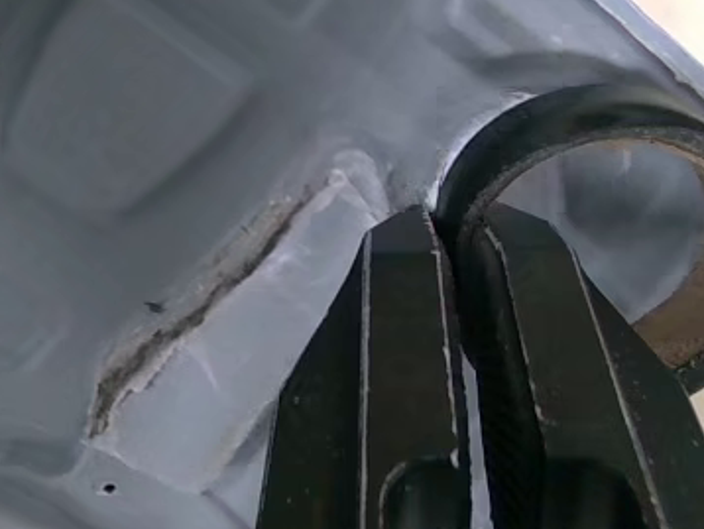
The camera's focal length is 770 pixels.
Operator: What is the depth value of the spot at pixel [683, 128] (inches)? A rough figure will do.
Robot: 3 inches
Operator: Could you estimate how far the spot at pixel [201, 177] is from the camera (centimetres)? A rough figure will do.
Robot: 11 centimetres
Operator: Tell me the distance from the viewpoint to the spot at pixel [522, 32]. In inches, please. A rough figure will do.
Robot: 4 inches
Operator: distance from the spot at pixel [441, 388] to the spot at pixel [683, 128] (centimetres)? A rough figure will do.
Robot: 4 centimetres
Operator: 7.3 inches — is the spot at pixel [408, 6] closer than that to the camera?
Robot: yes
